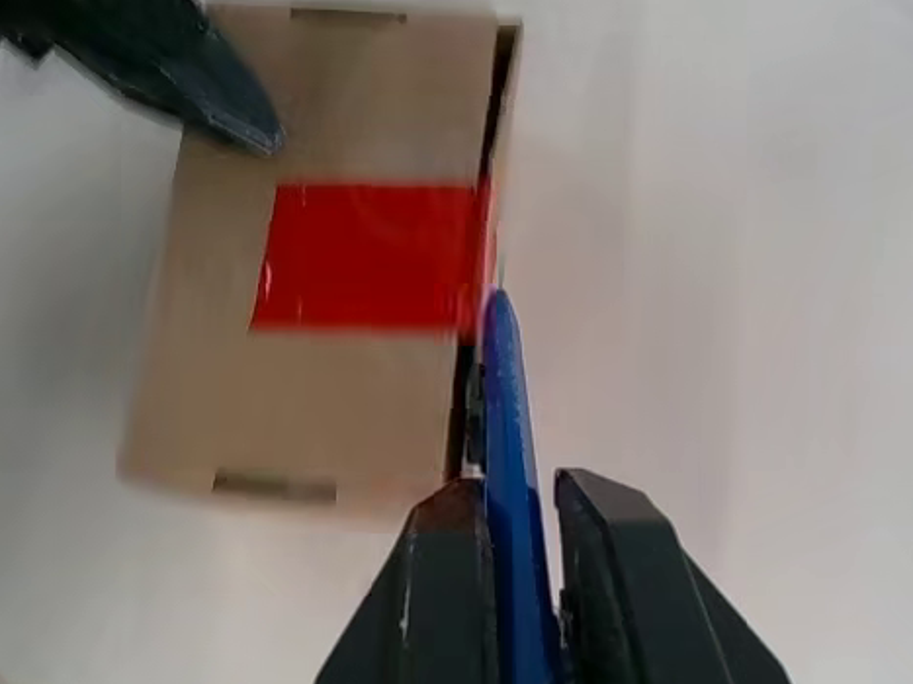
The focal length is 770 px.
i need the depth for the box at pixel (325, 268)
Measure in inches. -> I'd estimate 6.9 in.
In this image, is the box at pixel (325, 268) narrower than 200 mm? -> yes
